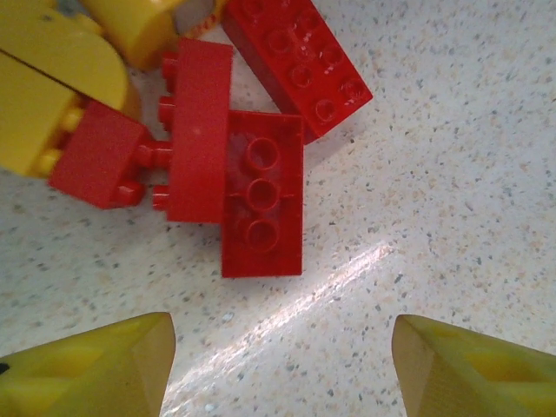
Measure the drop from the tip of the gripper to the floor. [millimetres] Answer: 62 millimetres
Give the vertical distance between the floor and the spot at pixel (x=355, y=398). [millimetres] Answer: 0 millimetres
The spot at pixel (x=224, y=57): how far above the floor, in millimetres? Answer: 31 millimetres
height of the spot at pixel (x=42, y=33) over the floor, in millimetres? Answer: 32 millimetres
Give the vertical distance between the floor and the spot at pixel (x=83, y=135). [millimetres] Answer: 31 millimetres
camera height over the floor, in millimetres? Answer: 152 millimetres
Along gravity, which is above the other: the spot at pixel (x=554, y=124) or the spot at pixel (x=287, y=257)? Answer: the spot at pixel (x=287, y=257)
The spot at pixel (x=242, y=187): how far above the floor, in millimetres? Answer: 17 millimetres
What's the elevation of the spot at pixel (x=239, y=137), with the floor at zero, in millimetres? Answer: 18 millimetres
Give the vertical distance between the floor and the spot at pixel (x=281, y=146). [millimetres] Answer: 19 millimetres
